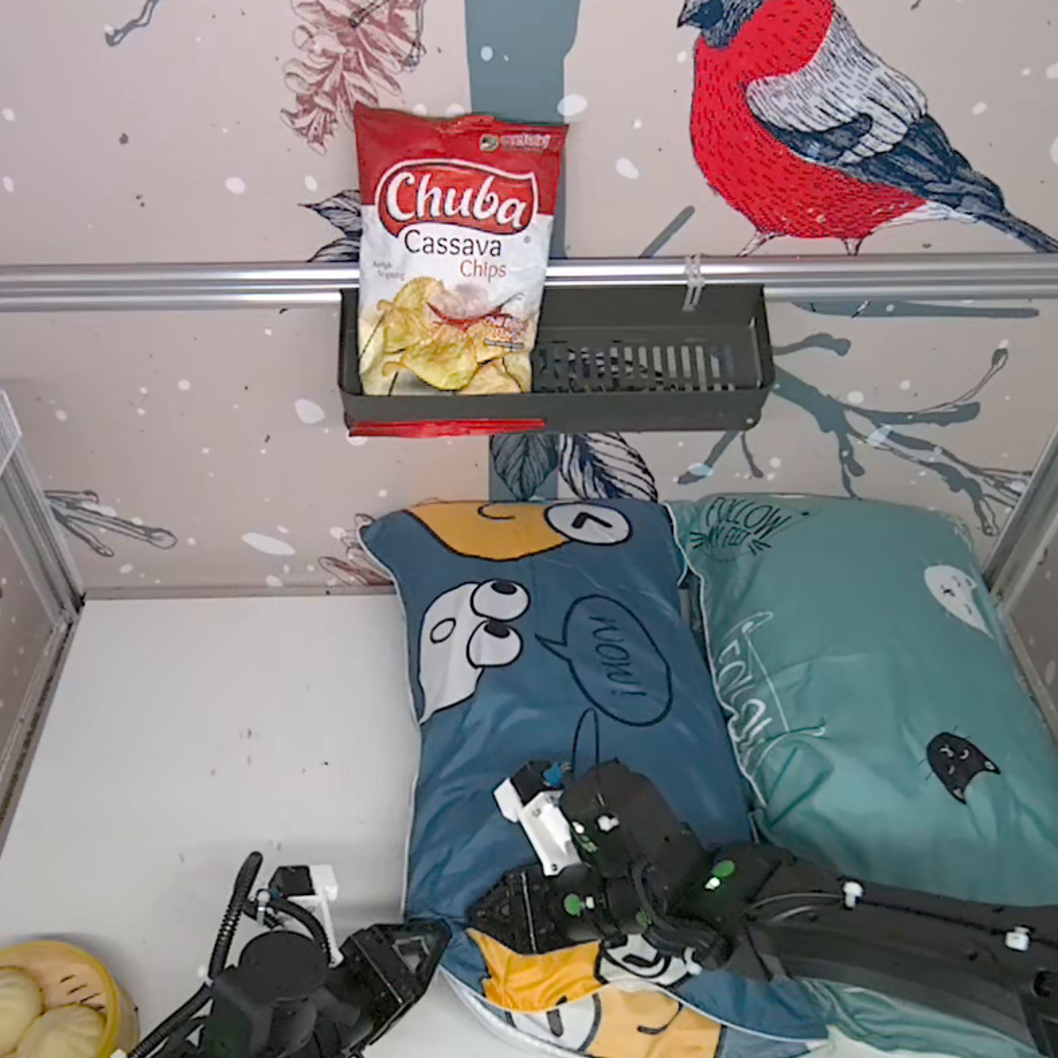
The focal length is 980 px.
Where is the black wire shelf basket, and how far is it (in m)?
(611, 359), 1.084 m
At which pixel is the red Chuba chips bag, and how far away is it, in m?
(460, 210), 0.844 m
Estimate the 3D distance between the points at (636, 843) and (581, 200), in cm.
63.9
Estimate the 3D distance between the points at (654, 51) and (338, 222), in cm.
32.1
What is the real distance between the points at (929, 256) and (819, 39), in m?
0.234
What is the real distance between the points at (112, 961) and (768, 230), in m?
0.938
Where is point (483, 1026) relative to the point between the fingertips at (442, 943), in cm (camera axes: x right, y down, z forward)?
3.3, 7.7, 2.2
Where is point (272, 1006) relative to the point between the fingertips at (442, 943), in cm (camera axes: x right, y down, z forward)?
-9.8, -1.6, -20.1
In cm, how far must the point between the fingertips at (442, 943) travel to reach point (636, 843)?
23.3
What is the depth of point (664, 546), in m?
1.171
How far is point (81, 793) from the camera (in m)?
1.056
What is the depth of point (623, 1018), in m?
0.861
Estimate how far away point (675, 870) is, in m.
0.670
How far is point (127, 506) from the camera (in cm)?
117.9
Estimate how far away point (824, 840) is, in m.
0.869
